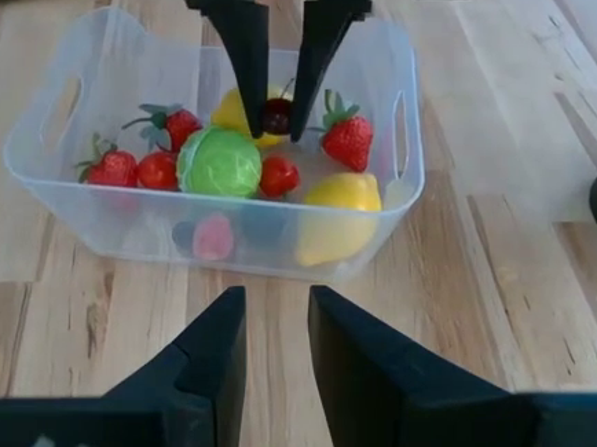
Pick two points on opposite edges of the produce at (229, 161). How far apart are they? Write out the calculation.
Real span ~ 4.7 cm
Edge pixels: (178, 157), (260, 164)
Span in the image = sqrt((260 - 178)**2 + (164 - 157)**2) = 82 px
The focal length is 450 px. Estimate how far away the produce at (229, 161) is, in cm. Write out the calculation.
Depth = focal length * real span / span in the image = 450 * 4.7 / 82 = 25.8 cm
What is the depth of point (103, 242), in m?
0.253
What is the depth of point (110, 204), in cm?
21.1
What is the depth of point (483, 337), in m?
0.238
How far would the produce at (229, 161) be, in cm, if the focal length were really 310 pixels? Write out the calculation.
Depth = focal length * real span / span in the image = 310 * 4.7 / 82 = 17.8 cm
